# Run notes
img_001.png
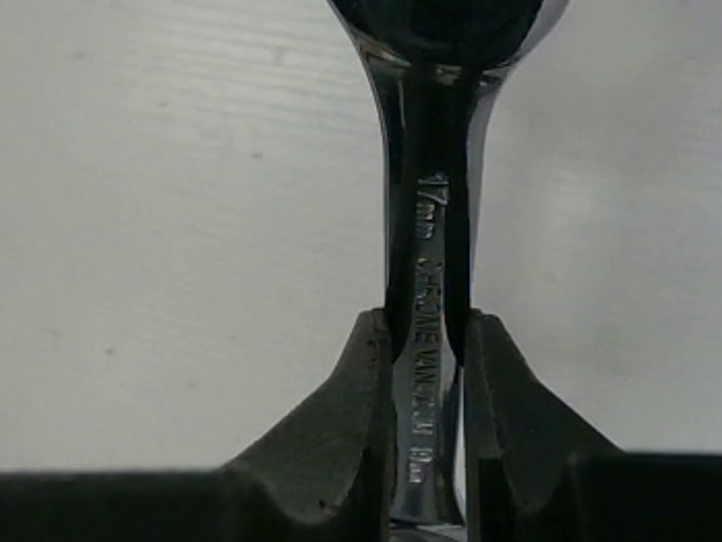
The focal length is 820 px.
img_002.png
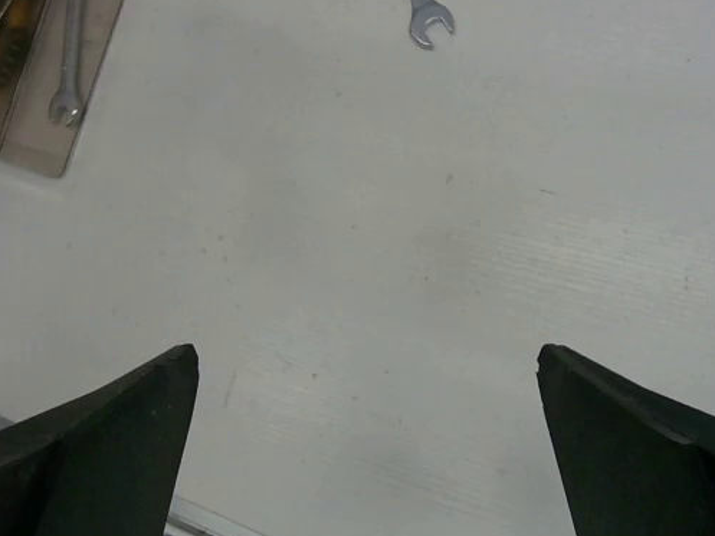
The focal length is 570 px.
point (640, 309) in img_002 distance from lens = 33 centimeters
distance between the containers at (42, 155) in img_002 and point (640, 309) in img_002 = 46 centimeters
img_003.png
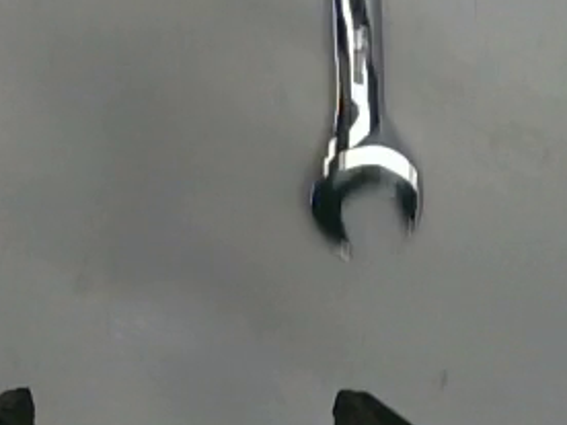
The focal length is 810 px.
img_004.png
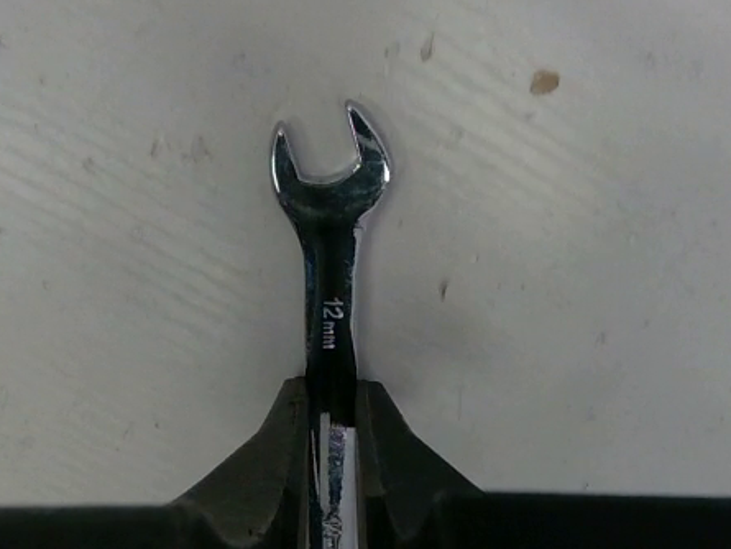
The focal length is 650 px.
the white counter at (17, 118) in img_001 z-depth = 26 centimeters
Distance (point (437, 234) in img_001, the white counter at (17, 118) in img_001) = 18 centimeters
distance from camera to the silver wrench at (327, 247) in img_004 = 13 centimeters
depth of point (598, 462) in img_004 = 16 centimeters
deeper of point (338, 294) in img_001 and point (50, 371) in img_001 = Point (50, 371) in img_001
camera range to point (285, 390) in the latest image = 13 centimeters
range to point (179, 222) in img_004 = 13 centimeters
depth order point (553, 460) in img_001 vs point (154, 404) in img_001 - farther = Point (154, 404) in img_001
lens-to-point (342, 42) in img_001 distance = 21 centimeters
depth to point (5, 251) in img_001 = 29 centimeters
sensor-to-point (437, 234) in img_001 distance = 13 centimeters
